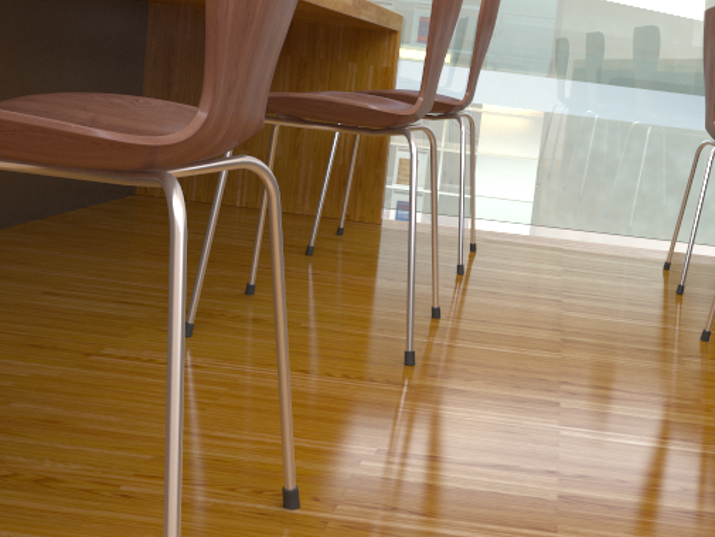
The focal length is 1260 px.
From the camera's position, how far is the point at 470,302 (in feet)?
8.51

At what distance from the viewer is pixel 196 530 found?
4.06 feet

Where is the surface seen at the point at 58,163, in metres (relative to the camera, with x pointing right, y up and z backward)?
(-0.22, 0.08, -0.95)

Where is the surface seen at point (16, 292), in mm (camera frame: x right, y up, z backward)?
(-587, -43, -2261)

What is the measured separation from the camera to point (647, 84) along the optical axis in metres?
3.69

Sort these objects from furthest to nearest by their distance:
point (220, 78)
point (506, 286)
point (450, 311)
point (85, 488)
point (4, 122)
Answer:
point (506, 286)
point (450, 311)
point (85, 488)
point (220, 78)
point (4, 122)

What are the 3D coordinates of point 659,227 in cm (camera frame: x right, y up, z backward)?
(92, 13, -375)

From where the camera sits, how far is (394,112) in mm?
1983

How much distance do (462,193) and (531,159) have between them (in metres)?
0.87

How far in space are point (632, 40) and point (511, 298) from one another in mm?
1325

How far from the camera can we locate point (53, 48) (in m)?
3.09

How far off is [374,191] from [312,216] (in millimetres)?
199

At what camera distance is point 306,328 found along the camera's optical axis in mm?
2197

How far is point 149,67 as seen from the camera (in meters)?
3.74

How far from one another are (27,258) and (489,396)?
1149mm

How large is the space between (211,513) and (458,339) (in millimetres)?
998

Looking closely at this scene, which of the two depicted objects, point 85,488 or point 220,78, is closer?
point 220,78

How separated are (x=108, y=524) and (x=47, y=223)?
194cm

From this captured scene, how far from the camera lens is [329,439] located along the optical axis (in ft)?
5.14

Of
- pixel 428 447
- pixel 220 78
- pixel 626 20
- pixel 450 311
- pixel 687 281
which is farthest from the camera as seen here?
pixel 626 20

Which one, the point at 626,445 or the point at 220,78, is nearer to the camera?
the point at 220,78

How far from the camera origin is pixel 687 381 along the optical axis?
2.06 m

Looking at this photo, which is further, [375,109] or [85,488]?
[375,109]
